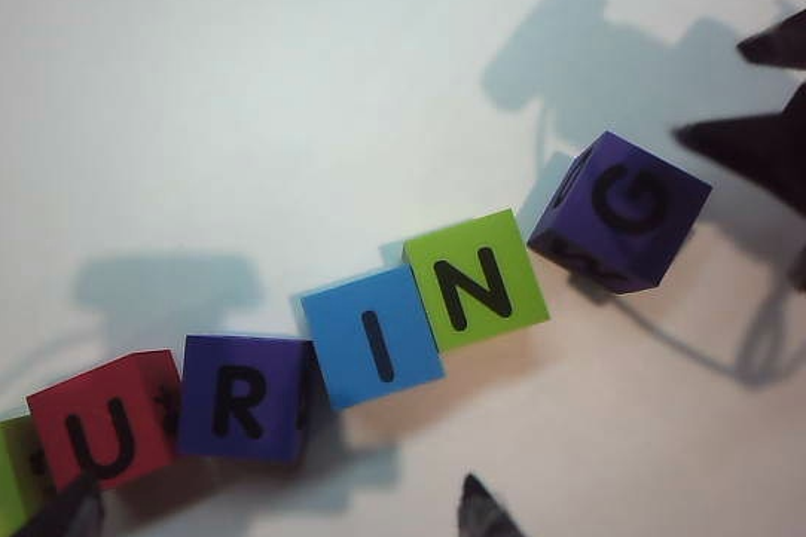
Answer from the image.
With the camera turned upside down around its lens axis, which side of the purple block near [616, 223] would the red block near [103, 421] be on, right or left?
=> Right
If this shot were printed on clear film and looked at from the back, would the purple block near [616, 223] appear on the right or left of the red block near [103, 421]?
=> Left
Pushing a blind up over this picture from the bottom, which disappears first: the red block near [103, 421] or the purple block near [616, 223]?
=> The red block
